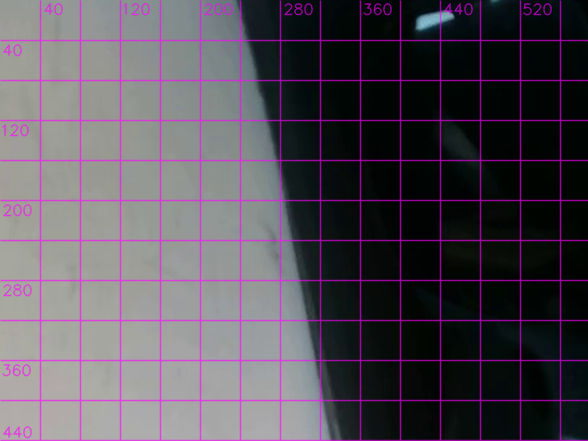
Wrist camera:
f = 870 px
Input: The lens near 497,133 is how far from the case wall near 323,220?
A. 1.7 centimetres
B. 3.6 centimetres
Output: B
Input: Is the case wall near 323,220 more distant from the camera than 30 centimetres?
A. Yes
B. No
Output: B
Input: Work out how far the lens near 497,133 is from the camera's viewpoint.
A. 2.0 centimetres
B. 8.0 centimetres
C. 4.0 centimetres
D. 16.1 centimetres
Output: D
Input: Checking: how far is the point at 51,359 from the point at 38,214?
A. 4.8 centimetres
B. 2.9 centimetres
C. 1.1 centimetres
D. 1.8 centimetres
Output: B
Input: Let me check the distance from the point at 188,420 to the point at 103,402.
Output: 1.8 centimetres
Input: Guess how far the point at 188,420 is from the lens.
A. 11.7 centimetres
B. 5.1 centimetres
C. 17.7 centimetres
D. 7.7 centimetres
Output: C
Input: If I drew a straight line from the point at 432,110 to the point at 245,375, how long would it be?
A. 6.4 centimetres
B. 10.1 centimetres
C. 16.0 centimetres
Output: A
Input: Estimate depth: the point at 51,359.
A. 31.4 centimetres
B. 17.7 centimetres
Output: B
